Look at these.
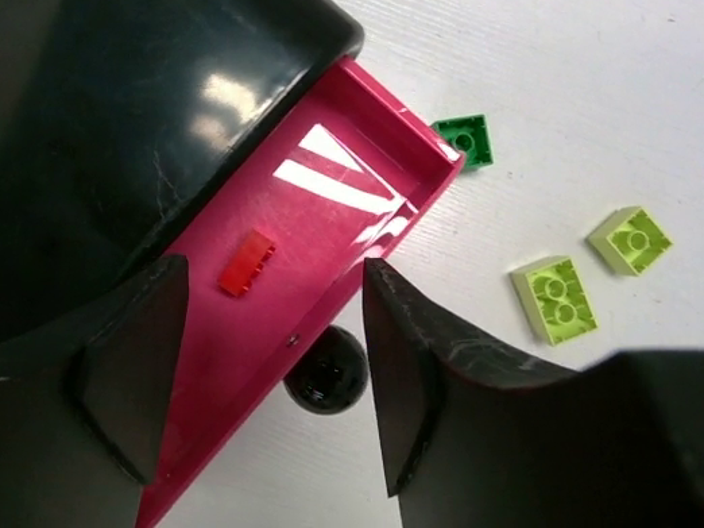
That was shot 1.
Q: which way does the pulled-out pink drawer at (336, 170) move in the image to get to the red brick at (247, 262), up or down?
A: down
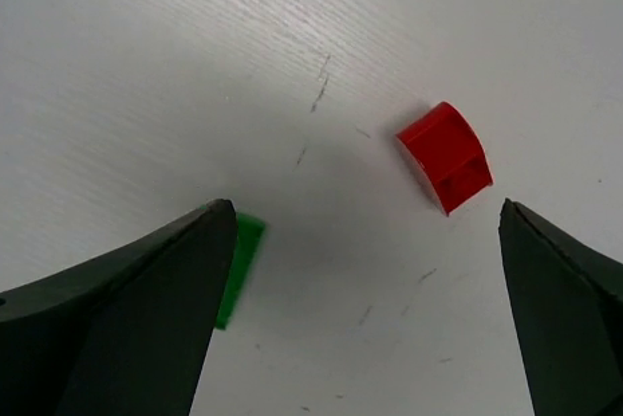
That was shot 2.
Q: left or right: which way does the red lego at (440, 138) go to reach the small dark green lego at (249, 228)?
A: left
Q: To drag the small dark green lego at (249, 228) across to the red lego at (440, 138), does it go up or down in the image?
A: up
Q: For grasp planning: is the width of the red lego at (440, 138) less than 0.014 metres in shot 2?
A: no
